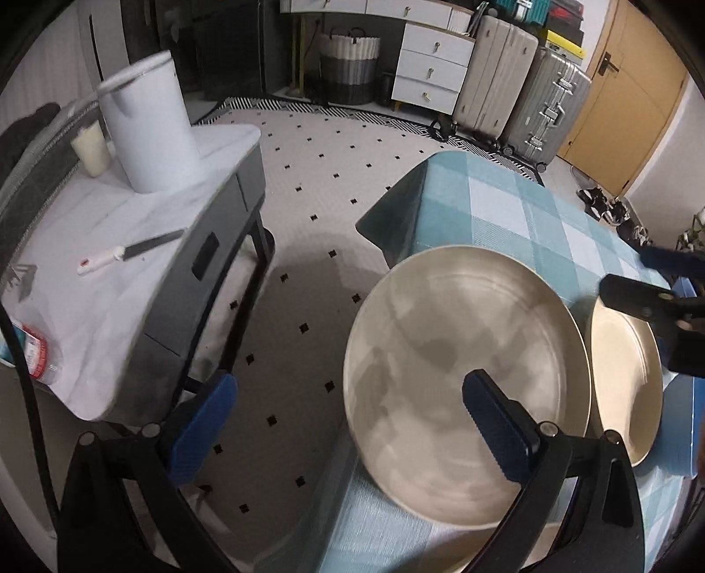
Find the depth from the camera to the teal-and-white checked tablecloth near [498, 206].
Approx. 25.9 cm
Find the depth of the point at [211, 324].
Approx. 60.9 cm
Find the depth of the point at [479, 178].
Approx. 28.2 cm
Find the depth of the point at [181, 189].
Approx. 35.1 cm
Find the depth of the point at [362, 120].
Approx. 116.3 cm
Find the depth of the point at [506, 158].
Approx. 119.0 cm
